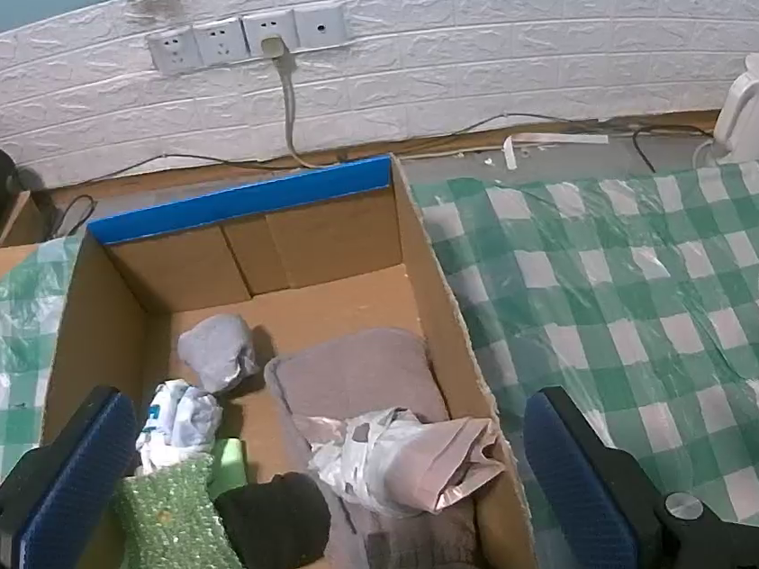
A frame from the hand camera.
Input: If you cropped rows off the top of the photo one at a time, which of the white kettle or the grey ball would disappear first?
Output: the white kettle
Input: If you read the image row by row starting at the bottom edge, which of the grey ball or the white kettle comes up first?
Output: the grey ball
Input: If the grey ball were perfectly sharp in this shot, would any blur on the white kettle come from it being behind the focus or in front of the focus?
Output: behind the focus
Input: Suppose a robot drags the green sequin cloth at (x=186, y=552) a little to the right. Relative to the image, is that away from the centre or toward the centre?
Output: toward the centre
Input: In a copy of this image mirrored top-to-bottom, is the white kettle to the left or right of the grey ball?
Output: right
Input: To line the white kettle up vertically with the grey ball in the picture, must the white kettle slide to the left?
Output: yes
